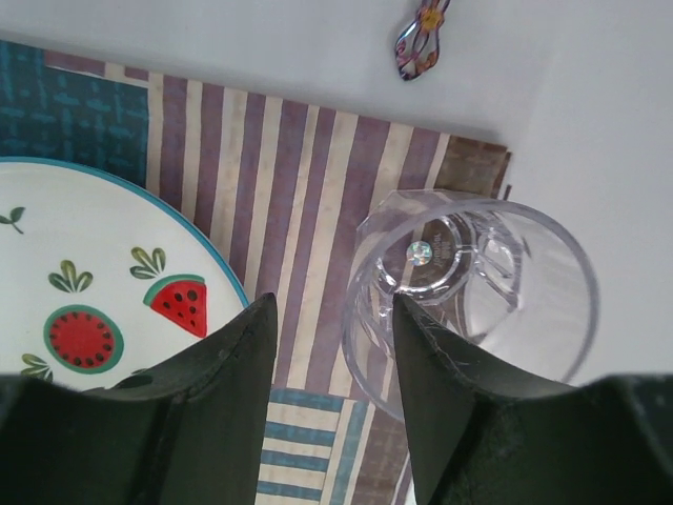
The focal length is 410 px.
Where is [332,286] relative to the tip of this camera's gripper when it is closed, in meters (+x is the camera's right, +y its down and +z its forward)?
(-0.001, -0.001, 0.073)

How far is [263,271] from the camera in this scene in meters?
0.219

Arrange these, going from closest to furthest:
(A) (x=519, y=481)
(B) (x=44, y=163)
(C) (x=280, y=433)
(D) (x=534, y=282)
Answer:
(A) (x=519, y=481)
(B) (x=44, y=163)
(D) (x=534, y=282)
(C) (x=280, y=433)

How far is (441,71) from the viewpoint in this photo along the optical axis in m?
0.193

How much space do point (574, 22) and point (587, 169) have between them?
70mm

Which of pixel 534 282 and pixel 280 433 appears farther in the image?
pixel 280 433

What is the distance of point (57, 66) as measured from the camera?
0.603 feet

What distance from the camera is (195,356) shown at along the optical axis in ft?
0.293

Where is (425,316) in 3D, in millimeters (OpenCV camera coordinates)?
(25, 18, 120)

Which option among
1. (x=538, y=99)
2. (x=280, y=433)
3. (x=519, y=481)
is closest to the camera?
(x=519, y=481)

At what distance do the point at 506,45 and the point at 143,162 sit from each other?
0.183 metres

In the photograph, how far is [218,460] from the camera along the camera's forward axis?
0.077 metres

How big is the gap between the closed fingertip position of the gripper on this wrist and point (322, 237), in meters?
0.070

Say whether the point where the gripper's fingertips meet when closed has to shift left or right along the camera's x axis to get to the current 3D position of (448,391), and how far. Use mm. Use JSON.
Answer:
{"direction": "right", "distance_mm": 22}

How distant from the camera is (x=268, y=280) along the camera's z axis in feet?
0.722

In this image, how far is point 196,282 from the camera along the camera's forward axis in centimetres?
21.0

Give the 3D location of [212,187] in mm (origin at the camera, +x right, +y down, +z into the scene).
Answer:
(-64, -33, 205)

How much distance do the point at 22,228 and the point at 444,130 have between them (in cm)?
21.4

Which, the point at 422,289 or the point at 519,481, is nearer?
the point at 519,481

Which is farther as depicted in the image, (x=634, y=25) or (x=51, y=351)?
(x=51, y=351)

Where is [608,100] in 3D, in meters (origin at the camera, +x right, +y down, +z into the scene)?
(0.132, -0.075, 0.199)

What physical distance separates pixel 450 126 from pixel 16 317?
0.246 meters

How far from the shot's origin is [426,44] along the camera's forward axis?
0.614 feet

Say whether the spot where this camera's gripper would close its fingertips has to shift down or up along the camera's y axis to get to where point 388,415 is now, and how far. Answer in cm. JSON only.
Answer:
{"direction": "down", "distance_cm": 8.0}

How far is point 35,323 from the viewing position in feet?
0.710

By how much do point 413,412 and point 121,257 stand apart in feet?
0.551

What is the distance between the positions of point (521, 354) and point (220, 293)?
0.171 metres
